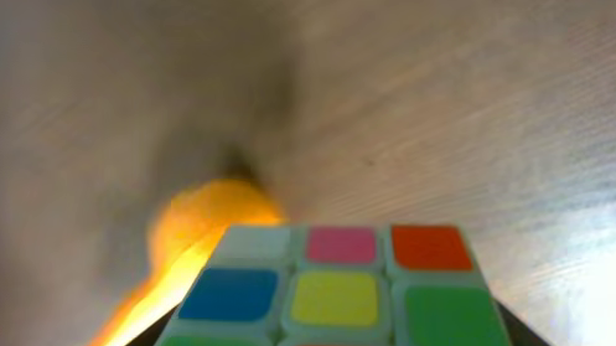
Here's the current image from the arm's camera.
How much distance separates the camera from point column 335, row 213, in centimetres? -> Approximately 21.9cm
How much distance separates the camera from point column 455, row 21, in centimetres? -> Approximately 17.9cm
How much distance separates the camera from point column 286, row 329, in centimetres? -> Approximately 6.8cm
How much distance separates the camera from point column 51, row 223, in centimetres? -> Approximately 27.9cm
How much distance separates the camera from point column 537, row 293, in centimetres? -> Approximately 19.8cm
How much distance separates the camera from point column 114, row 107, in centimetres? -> Approximately 24.2cm
